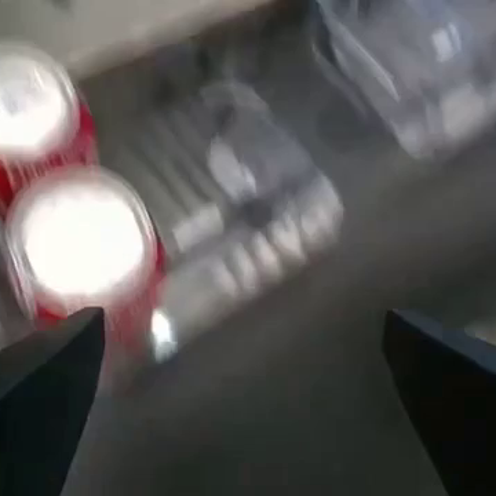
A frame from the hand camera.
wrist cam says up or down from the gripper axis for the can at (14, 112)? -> up
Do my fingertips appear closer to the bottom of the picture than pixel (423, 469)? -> no
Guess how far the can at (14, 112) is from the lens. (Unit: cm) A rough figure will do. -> 19 cm
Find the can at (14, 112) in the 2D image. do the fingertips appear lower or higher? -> lower
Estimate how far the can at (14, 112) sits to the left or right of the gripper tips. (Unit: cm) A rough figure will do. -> 9 cm to the left
